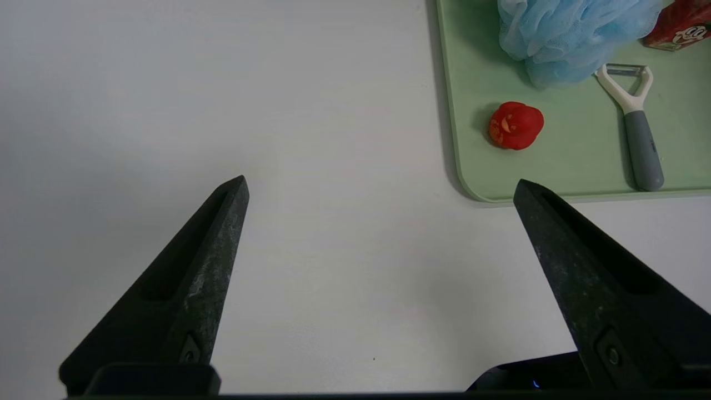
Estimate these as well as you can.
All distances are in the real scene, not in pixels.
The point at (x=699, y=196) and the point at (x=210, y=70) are 20.5 inches apart.
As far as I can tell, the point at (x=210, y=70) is 11.8 inches from the camera.
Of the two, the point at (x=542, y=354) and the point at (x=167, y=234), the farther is the point at (x=542, y=354).
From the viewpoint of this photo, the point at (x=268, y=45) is 12.3 inches away.
